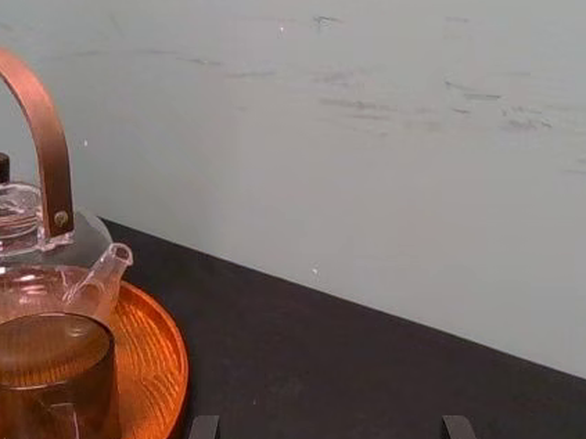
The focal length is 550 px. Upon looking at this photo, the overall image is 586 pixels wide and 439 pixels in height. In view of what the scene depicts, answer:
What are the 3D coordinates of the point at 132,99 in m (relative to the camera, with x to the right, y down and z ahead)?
(-0.158, -0.118, 0.556)

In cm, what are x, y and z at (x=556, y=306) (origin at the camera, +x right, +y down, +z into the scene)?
(19.4, 6.4, 38.9)

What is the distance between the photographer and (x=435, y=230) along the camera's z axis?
0.423 m

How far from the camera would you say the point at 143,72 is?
1.773ft

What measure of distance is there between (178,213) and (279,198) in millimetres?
125

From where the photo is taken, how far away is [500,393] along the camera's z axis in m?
0.354

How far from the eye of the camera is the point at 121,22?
0.542 m

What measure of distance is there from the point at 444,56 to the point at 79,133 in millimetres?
402

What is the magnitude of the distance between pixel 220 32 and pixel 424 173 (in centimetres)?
21.4

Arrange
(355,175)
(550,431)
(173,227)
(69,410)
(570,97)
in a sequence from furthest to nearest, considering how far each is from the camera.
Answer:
(173,227) > (355,175) > (570,97) > (550,431) > (69,410)

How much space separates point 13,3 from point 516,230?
568mm

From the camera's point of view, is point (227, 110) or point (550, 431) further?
point (227, 110)

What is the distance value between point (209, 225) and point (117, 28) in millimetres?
208

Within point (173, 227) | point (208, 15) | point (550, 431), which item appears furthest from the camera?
point (173, 227)

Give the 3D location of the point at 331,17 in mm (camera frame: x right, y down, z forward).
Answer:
(30, -153, 429)

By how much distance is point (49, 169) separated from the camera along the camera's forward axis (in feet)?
1.016

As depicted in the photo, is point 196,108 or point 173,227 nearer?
point 196,108

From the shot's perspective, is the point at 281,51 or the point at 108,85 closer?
the point at 281,51

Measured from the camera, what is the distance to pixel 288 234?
0.495 metres

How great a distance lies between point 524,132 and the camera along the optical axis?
37.7 cm

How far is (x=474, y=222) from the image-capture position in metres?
0.407

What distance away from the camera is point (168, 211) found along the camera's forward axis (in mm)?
566

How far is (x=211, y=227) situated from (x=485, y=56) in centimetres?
29.2
